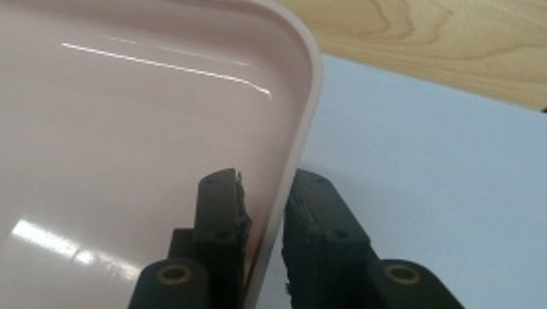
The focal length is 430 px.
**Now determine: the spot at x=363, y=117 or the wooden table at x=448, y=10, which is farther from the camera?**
wooden table at x=448, y=10

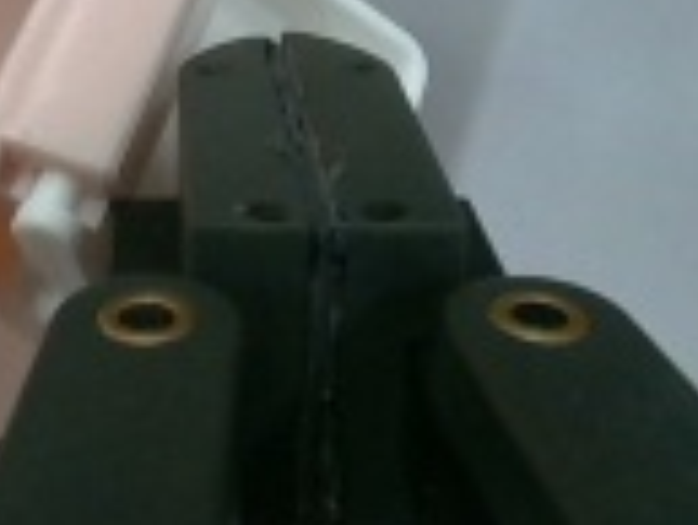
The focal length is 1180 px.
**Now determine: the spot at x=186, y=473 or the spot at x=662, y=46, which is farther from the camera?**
spot at x=662, y=46

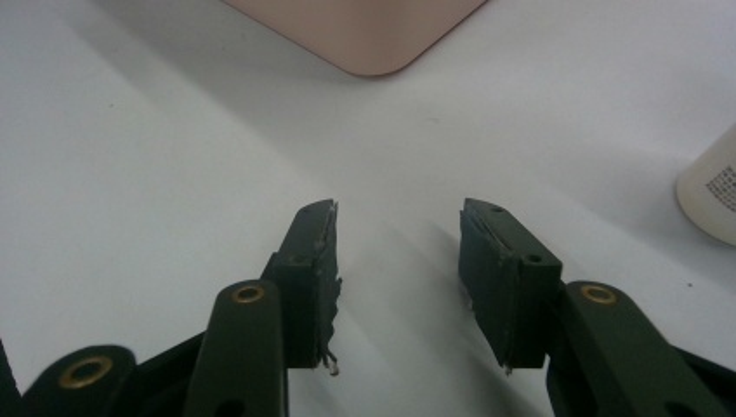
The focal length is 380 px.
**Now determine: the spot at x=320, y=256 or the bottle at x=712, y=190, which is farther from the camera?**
bottle at x=712, y=190

